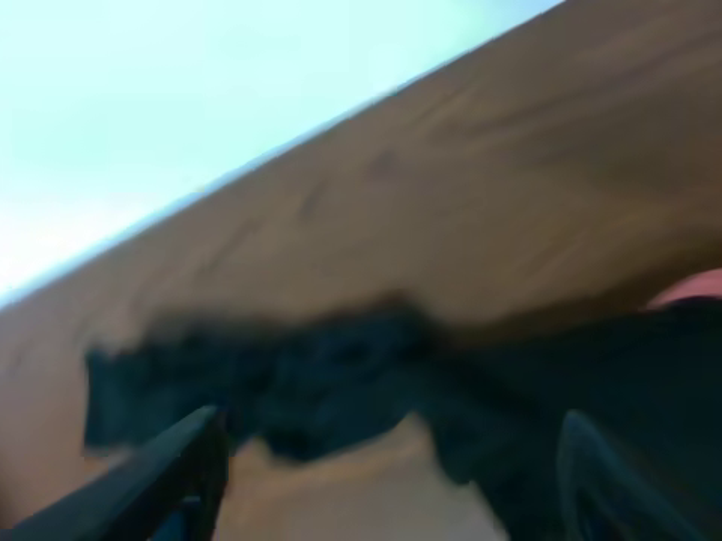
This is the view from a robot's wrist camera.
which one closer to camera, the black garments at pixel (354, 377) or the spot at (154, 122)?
The closer one is the black garments at pixel (354, 377).
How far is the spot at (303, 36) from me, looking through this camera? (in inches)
It's about 17.1 in away.
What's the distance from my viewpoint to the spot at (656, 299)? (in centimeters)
I'd say 33.8 cm.
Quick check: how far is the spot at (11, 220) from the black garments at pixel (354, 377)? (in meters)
roughly 0.439 m
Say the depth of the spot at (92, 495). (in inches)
Around 2.5 in.
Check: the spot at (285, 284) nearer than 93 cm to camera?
yes
